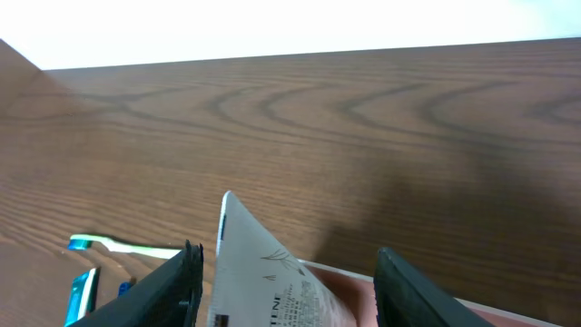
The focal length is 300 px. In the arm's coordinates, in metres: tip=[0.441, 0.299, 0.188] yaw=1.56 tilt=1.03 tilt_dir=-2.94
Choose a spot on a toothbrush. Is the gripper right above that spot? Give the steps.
Toothbrush: pixel (82, 240)
Where the gripper would land: (360, 319)
Gap right in the picture ≈ -0.333 m
Gap up in the picture ≈ 0.090 m
Picture right, in the arm's axes = (cos(yaw), sin(yaw)) = (cos(1.56), sin(1.56)) = (0.011, 1.000)
Picture up, in the arm's axes = (-sin(yaw), cos(yaw)) = (-1.000, 0.011)
Move = gap right × picture right + gap up × picture up = -0.333 × (0.011, 1.000) + 0.090 × (-1.000, 0.011) = (-0.094, -0.332) m
Target = tip + move = (0.441, 0.299) + (-0.094, -0.332) = (0.347, -0.033) m
Length of the move = √((-0.094)² + (-0.332)²) = 0.345 m
Lined up (within 0.02 m)? 0.345 ≥ 0.02, so no
